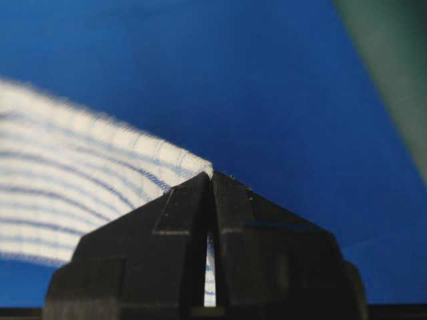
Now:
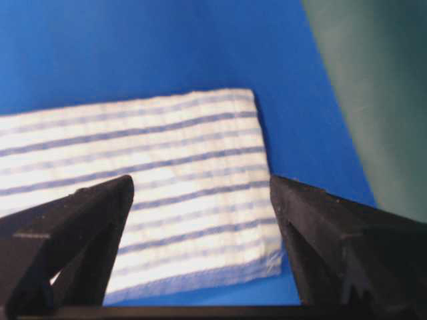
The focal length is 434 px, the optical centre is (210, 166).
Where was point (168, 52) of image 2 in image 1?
[228, 65]
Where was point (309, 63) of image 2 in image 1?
[351, 66]
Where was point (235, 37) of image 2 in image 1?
[283, 50]
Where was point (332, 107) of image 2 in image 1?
[376, 100]
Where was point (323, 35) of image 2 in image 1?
[361, 42]
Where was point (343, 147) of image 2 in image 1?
[389, 132]
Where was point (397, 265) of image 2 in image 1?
on the gripper
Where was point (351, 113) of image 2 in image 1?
[394, 104]
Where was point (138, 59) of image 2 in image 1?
[203, 72]
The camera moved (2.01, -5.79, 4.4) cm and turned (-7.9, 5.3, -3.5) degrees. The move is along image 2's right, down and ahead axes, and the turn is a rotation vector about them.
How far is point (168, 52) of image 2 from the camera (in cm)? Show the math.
Match in image 1: (228, 65)
Lens distortion: small
Corrected for the turn = (228, 65) rotated by (7.9, -5.3, 3.5) degrees = (196, 0)
Shift in y = 0 - 52 = -52 px
Pixels from centre = 0 - 166 = -166 px
Depth = (focal length · move down - pixels from centre · move ahead) / shift = (434 · (-5.79) - (-166) · 4.4) / (-52) = (-2512.86 - (-730.4)) / (-52) = -1782.46 / (-52) = 34.3 cm
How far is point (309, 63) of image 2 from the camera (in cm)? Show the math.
Match in image 1: (351, 66)
Lens distortion: small
Corrected for the turn = (351, 66) rotated by (7.9, -5.3, 3.5) degrees = (320, 12)
Shift in y = 12 - 63 = -51 px
Pixels from centre = 12 - 166 = -154 px
Depth = (focal length · move down - pixels from centre · move ahead) / shift = (434 · (-5.79) - (-154) · 4.4) / (-51) = (-2512.86 - (-677.6)) / (-51) = -1835.26 / (-51) = 36.0 cm
